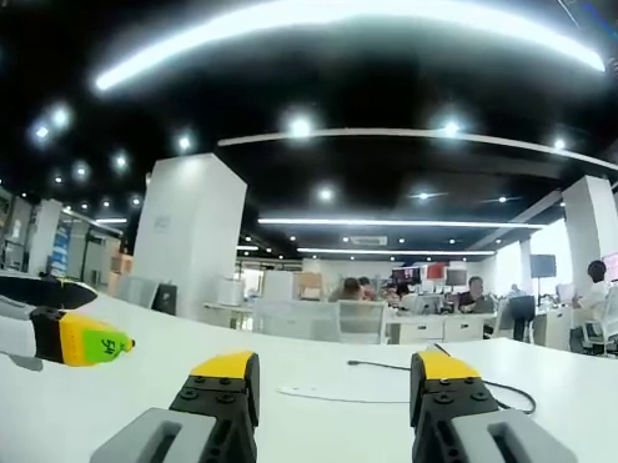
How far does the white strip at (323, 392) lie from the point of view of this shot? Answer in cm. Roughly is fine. 42 cm
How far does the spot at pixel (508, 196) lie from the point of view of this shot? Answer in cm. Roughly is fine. 382 cm
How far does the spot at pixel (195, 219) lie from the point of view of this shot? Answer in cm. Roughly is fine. 272 cm
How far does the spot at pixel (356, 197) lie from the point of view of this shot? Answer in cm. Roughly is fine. 468 cm
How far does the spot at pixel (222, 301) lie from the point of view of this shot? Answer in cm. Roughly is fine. 257 cm
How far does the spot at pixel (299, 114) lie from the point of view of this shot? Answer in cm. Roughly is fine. 280 cm
